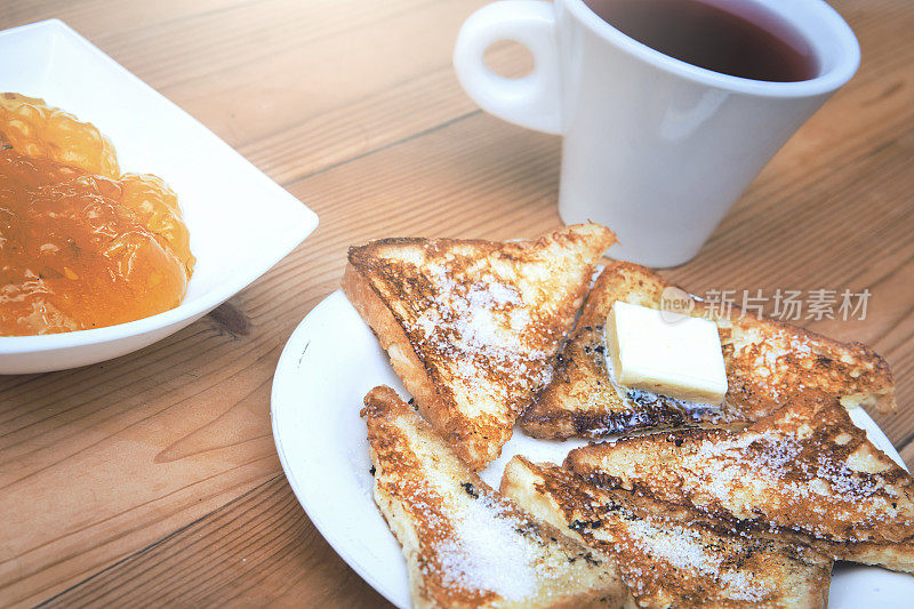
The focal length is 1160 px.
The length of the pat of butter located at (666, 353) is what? Roughly 0.041 m.
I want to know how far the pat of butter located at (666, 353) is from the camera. Roughly 0.352 m.
